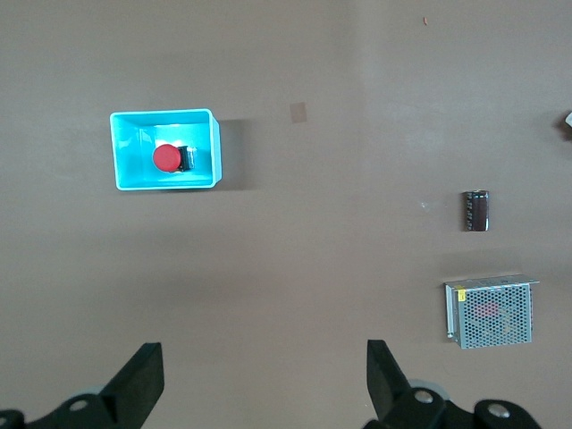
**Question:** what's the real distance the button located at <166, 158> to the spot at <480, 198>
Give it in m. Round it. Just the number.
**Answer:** 0.47

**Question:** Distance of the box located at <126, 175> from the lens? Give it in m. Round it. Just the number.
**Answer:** 0.51

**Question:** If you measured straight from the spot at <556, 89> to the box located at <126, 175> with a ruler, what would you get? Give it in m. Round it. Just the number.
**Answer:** 0.66

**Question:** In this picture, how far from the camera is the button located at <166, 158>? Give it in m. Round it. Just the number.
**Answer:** 0.48

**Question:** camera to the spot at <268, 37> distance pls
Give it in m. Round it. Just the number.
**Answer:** 0.52

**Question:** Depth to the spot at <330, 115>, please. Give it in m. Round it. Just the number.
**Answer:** 0.53

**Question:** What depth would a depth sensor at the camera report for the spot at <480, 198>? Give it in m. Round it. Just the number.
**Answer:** 0.52

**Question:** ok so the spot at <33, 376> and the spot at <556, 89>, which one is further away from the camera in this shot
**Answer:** spot at <33, 376>

